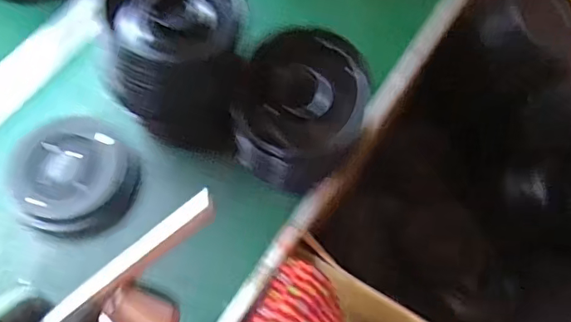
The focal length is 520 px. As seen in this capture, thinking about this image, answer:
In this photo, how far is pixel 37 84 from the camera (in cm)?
59.0

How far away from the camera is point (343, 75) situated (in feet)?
1.56

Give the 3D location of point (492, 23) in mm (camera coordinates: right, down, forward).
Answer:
(264, -175, 662)

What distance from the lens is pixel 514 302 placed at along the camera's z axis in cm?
77.0

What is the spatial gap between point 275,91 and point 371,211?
35.4 cm

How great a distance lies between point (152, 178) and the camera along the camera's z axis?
1.728ft

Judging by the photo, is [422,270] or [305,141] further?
[422,270]

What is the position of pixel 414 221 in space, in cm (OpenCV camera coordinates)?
(19.0, 9.0, 76.8)

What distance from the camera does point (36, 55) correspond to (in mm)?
588

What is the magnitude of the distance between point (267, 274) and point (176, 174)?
141mm

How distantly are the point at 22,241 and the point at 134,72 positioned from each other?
19.7 centimetres

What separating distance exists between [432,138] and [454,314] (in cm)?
26.9

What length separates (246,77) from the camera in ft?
1.56

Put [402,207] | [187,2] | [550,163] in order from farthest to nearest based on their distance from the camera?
[402,207] > [550,163] > [187,2]

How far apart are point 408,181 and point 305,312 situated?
39.4 centimetres

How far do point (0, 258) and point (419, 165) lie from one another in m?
0.54

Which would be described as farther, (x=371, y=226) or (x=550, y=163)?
(x=371, y=226)

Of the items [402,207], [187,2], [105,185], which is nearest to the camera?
[187,2]

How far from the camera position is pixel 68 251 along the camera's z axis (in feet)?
1.64

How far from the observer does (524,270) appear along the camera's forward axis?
753mm

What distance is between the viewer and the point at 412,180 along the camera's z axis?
760 mm

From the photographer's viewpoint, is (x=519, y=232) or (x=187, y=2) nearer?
(x=187, y=2)

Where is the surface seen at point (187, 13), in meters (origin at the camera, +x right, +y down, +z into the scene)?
(-0.084, -0.127, 0.449)
